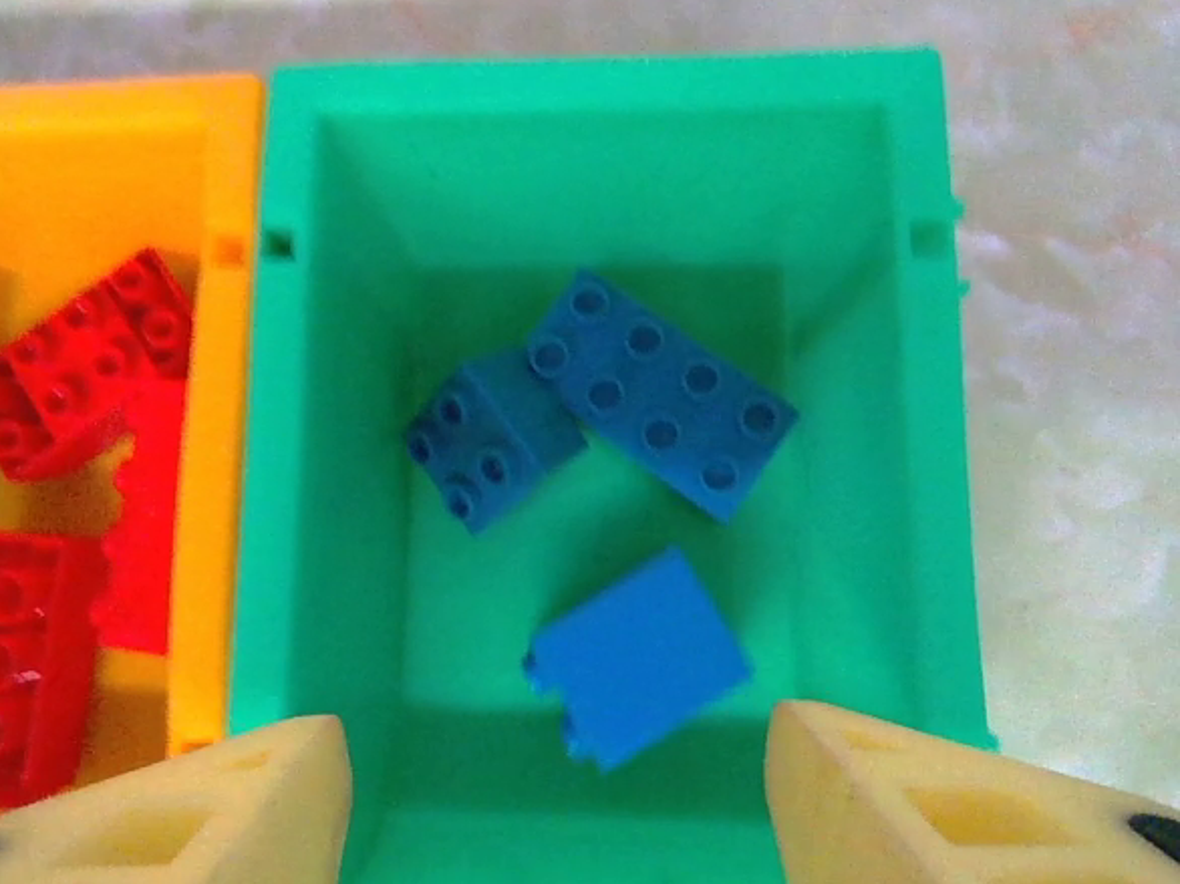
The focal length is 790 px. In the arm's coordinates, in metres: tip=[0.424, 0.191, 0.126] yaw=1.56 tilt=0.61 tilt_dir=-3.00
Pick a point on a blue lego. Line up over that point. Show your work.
Blue lego: at (641, 655)
Where the gripper would land: (592, 667)
Error right in the picture ≈ 0.010 m
Error up in the picture ≈ 0.002 m
Picture right, in the arm's axes = (cos(yaw), sin(yaw)) = (cos(1.56), sin(1.56)) = (0.011, 1.000)
Picture up, in the arm's axes = (-sin(yaw), cos(yaw)) = (-1.000, 0.011)
Move = error right * picture right + error up * picture up = 0.010 * (0.011, 1.000) + 0.002 * (-1.000, 0.011) = (-0.002, 0.010) m
New position = tip + move = (0.424, 0.191) + (-0.002, 0.010) = (0.422, 0.201) m
Distance to move = sqrt((-0.002)^2 + 0.010^2) = 0.010 m
Already lined up (within 0.02 m)? 0.010 < 0.02, so yes
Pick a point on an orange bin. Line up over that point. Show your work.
Orange bin: at (73, 156)
Where the gripper would land: (592, 667)
Error right in the picture ≈ -0.100 m
Error up in the picture ≈ 0.105 m
Picture right, in the arm's axes = (cos(yaw), sin(yaw)) = (cos(1.56), sin(1.56)) = (0.011, 1.000)
Picture up, in the arm's axes = (-sin(yaw), cos(yaw)) = (-1.000, 0.011)
Move = error right * picture right + error up * picture up = -0.100 * (0.011, 1.000) + 0.105 * (-1.000, 0.011) = (-0.106, -0.099) m
New position = tip + move = (0.424, 0.191) + (-0.106, -0.099) = (0.318, 0.092) m
Distance to move = sqrt((-0.106)^2 + (-0.099)^2) = 0.145 m
Already lined up (within 0.02 m)? 0.145 >= 0.02, so no
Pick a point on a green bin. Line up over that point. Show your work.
Green bin: at (597, 115)
Where the gripper would land: (592, 667)
Error right in the picture ≈ 0.006 m
Error up in the picture ≈ 0.100 m
Picture right, in the arm's axes = (cos(yaw), sin(yaw)) = (cos(1.56), sin(1.56)) = (0.011, 1.000)
Picture up, in the arm's axes = (-sin(yaw), cos(yaw)) = (-1.000, 0.011)
Move = error right * picture right + error up * picture up = 0.006 * (0.011, 1.000) + 0.100 * (-1.000, 0.011) = (-0.100, 0.007) m
New position = tip + move = (0.424, 0.191) + (-0.100, 0.007) = (0.324, 0.198) m
Distance to move = sqrt((-0.100)^2 + 0.007^2) = 0.100 m
Already lined up (within 0.02 m)? 0.100 >= 0.02, so no
